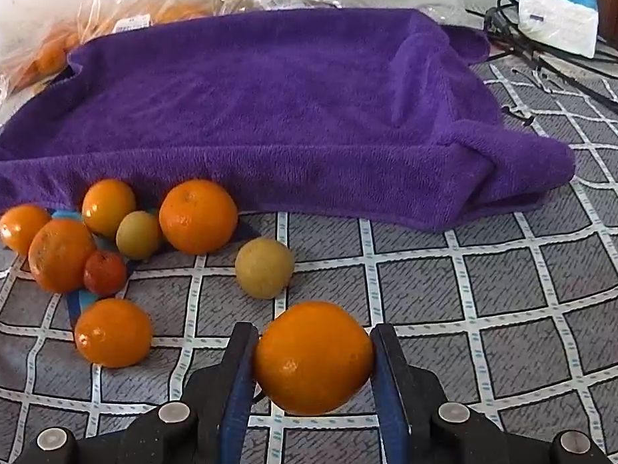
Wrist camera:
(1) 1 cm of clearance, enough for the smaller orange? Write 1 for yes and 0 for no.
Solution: 0
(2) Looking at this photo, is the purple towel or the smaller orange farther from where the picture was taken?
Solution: The purple towel
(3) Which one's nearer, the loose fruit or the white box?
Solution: The loose fruit
